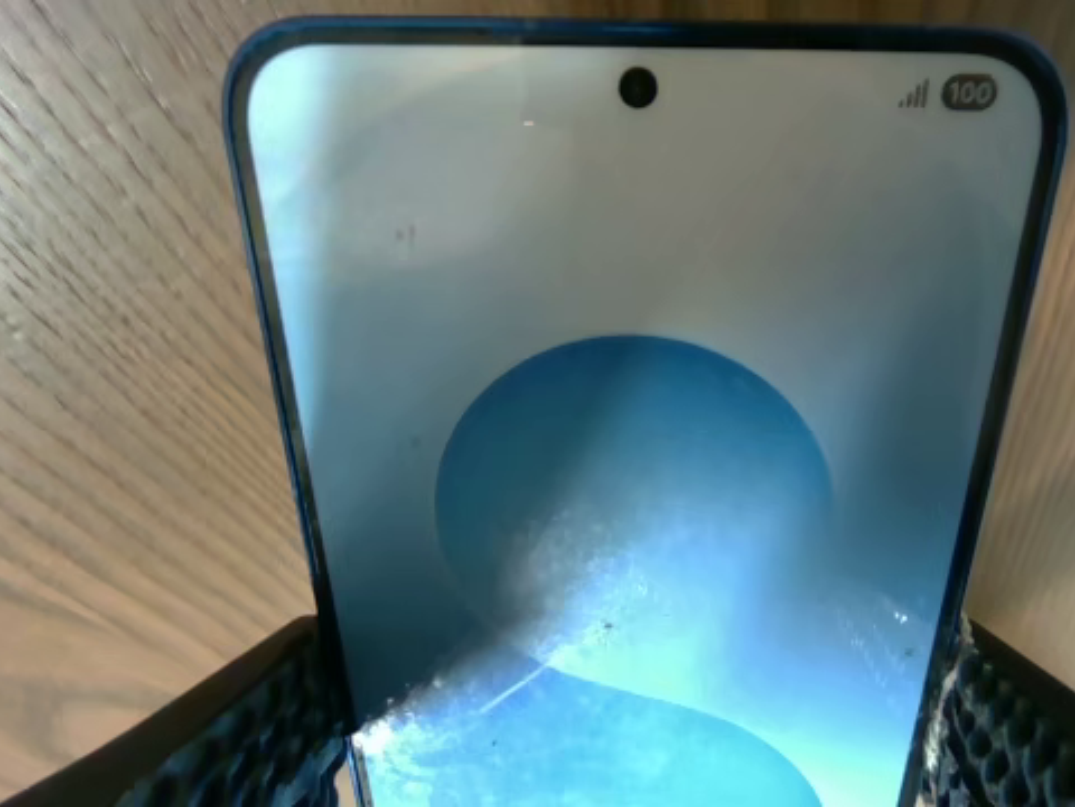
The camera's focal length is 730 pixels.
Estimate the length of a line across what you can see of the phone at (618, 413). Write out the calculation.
Physical size ≈ 7.6 cm
Endpoints: (280, 411), (1002, 416)
Size in the image = sqrt((1002 - 280)^2 + (416 - 411)^2) = 722 px
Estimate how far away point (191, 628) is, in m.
0.20
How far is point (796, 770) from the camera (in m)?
0.09
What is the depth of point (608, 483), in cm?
7.8
